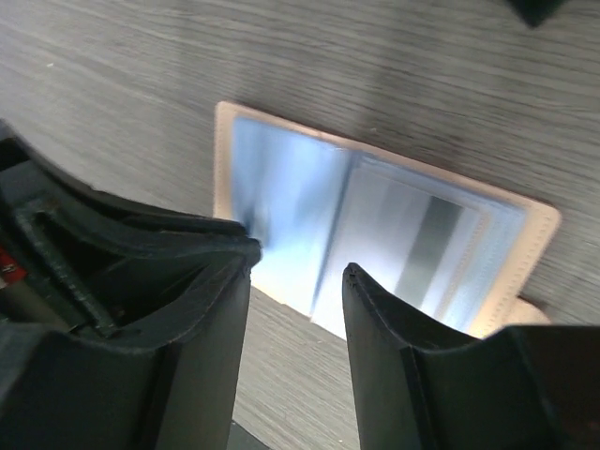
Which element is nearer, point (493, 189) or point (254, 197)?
point (493, 189)

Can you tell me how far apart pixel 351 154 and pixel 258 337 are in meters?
0.140

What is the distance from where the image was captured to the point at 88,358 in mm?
44

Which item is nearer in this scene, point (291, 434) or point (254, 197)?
point (254, 197)

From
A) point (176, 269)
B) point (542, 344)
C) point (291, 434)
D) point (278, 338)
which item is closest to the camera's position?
point (542, 344)

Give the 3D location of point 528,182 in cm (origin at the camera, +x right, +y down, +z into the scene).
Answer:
(8.5, -1.6, 13.7)

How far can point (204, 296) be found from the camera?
0.102m

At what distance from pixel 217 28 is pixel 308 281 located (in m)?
0.138

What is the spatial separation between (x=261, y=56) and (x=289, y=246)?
0.318 feet

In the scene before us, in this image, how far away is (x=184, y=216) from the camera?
0.567 ft

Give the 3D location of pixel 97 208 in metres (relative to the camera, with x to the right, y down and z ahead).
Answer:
(-0.078, -0.006, 0.140)

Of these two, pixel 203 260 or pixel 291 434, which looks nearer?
pixel 203 260

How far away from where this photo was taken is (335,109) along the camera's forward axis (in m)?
0.165

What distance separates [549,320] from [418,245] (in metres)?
0.060

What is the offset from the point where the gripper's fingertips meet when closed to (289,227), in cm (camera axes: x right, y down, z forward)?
(-0.4, -1.7, 4.9)

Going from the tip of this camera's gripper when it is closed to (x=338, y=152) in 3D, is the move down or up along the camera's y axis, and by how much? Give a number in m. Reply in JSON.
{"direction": "up", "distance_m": 0.051}

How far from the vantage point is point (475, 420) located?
0.045 meters

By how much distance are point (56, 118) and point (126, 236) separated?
0.208 metres

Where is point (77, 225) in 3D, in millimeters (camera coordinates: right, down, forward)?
(-66, 0, 108)

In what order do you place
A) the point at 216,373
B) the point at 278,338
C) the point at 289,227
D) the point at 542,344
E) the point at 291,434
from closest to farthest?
the point at 542,344
the point at 216,373
the point at 289,227
the point at 278,338
the point at 291,434

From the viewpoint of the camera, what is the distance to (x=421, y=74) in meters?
0.143

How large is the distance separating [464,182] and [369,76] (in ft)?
0.192

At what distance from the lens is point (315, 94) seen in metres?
0.167

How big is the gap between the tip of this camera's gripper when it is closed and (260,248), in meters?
0.056

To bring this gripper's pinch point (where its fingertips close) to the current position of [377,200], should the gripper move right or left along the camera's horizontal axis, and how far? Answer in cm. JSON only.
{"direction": "right", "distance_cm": 3.8}

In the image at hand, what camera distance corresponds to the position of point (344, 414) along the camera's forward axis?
227 mm

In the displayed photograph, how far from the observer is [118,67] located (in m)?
0.224
